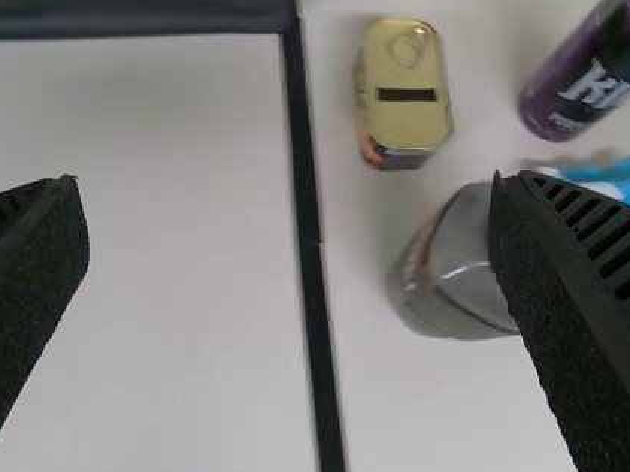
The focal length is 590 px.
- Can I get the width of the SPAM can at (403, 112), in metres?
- about 0.061 metres
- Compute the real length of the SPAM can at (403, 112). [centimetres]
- about 10.7 centimetres
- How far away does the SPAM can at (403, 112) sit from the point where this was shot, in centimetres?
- about 39.2 centimetres
